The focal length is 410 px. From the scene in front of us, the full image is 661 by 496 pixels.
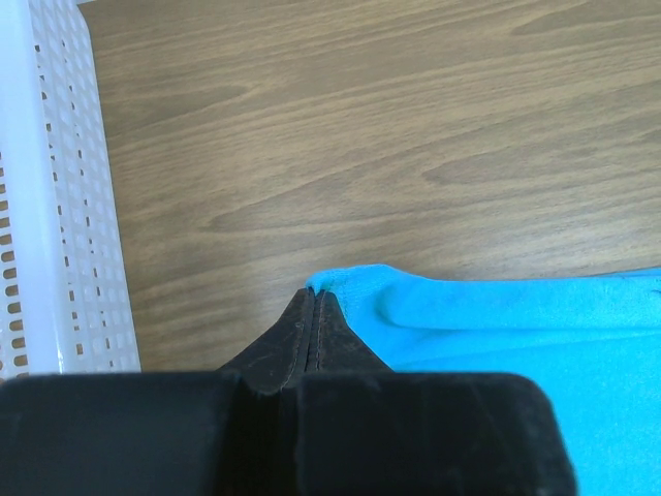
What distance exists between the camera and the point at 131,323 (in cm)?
21.1

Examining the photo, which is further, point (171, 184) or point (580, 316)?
point (171, 184)

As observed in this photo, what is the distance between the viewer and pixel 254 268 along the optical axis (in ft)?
0.71

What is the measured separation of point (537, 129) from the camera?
0.21m

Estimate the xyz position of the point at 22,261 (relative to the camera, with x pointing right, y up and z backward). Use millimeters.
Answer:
(-87, -2, -112)

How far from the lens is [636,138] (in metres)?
0.21

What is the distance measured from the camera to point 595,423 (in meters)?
0.20

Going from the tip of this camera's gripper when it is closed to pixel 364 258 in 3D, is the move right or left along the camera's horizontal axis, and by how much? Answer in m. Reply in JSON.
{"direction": "right", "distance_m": 0.022}

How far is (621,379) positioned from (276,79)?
0.24 m

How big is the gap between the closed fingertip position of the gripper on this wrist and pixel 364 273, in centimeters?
5.8

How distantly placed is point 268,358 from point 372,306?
0.12m

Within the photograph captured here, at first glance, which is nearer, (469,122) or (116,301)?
(116,301)

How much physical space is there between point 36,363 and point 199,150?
143 mm

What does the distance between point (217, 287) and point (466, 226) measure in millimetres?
135

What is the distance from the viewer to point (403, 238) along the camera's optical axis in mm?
211

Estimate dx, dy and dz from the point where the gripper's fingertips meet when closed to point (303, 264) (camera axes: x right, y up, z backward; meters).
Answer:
(-0.010, 0.011, -0.064)

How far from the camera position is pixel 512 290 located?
200 millimetres

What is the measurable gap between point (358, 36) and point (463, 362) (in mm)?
182

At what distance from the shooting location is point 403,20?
0.22 m

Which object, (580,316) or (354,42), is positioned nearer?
(580,316)

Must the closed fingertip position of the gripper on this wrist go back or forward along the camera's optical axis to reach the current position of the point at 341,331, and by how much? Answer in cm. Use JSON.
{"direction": "back", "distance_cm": 4.9}

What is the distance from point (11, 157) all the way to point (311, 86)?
0.15 m

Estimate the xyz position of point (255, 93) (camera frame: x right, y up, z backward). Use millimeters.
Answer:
(-43, 89, -223)

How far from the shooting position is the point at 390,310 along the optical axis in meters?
0.20

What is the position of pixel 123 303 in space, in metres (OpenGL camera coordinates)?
(-0.106, -0.025, -0.203)
